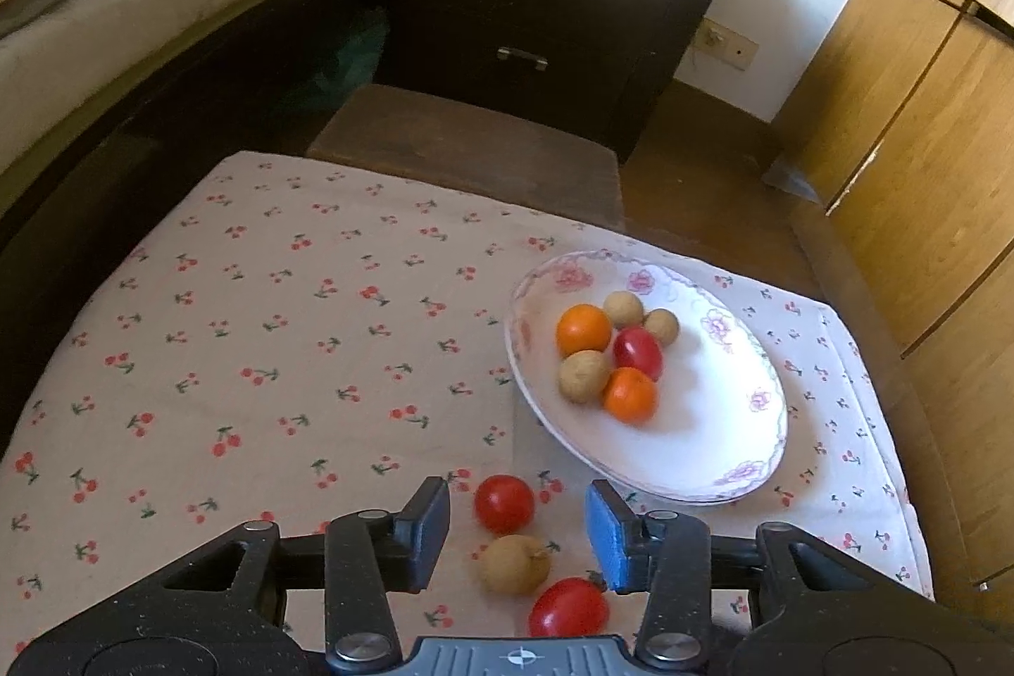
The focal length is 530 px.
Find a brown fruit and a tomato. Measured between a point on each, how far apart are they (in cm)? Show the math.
Brown fruit: at (514, 565), depth ~ 20.6 cm
Tomato: at (503, 503), depth ~ 22.6 cm
Gap across the image ~ 2.2 cm
Depth gap = 22.6 - 20.6 = 2.0 cm
Straight-line distance = sqrt(gap across the image**2 + depth gap**2) = sqrt(2.2**2 + 2.0**2) = 3.0 cm
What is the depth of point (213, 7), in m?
0.290
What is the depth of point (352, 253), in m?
0.324
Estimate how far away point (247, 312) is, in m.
0.266
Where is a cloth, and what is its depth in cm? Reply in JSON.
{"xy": [255, 331], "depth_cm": 26.1}
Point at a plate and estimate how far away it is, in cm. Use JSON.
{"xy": [748, 451], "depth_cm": 29.1}
